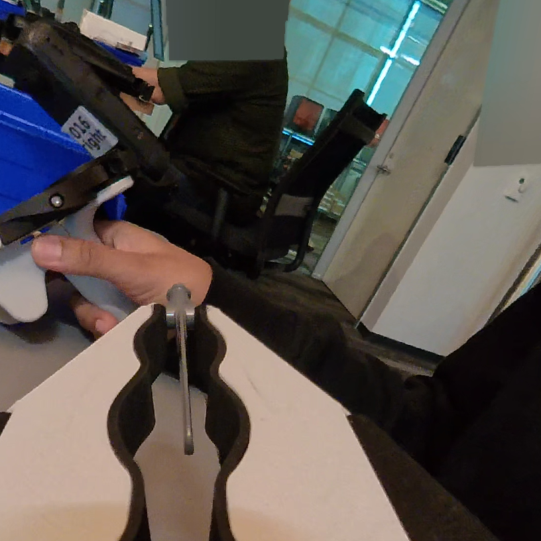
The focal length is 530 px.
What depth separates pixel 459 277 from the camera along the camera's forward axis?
3.265 m

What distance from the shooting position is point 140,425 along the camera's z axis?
9.7cm

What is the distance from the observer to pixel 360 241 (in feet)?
13.076

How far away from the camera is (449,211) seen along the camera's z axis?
123.66 inches

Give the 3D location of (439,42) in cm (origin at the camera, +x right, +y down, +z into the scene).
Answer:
(104.2, -140.7, 402.3)

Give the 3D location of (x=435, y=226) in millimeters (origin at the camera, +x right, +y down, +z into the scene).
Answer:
(858, -186, 3156)

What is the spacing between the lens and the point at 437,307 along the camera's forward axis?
3313mm

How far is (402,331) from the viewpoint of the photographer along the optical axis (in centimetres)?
334.7

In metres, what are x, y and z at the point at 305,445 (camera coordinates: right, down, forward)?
(0.005, 0.030, 0.086)

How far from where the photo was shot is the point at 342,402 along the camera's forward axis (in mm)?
351

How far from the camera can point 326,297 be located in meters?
3.900

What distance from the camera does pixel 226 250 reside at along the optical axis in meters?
1.923
